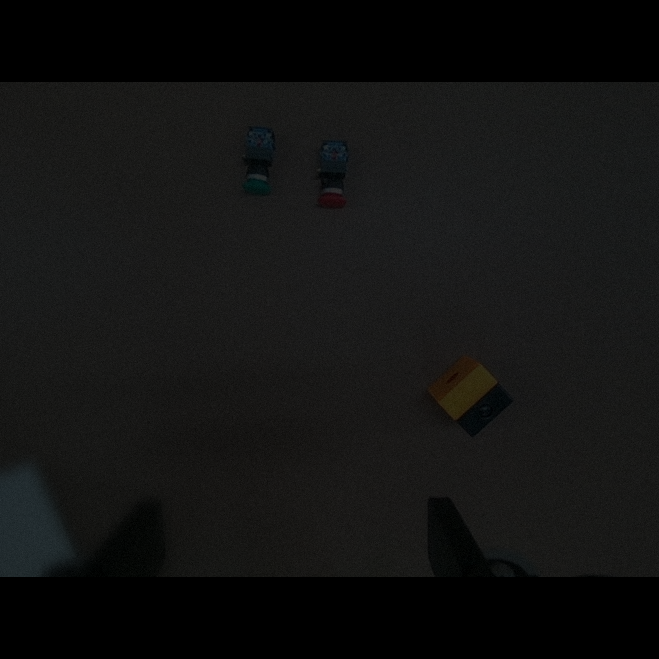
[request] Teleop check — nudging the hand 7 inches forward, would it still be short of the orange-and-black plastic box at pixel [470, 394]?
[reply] yes
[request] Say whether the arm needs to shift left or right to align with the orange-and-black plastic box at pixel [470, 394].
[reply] right
